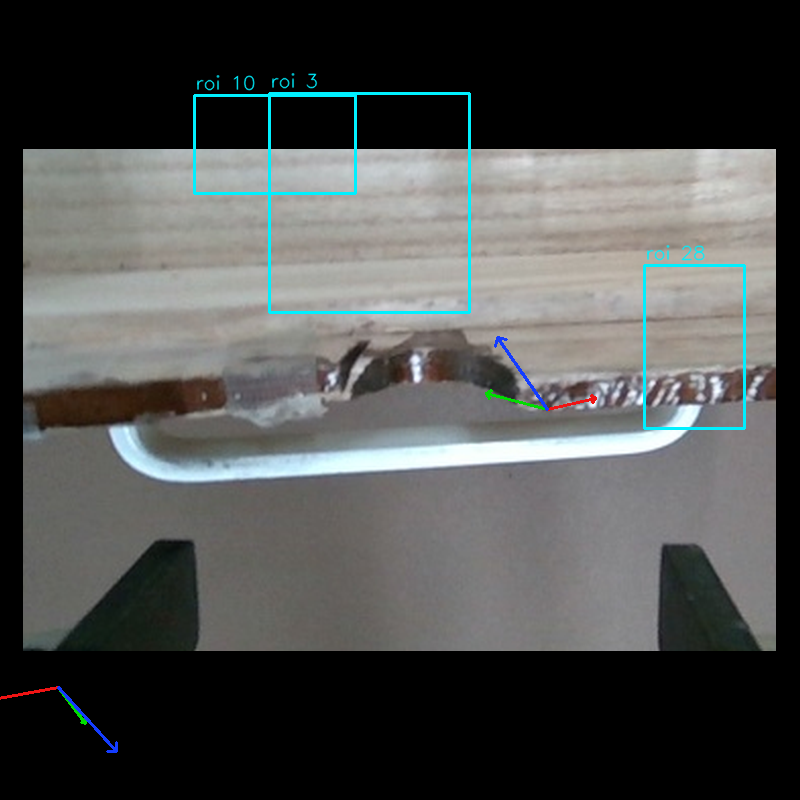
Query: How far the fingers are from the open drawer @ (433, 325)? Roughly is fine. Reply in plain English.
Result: approx 7cm
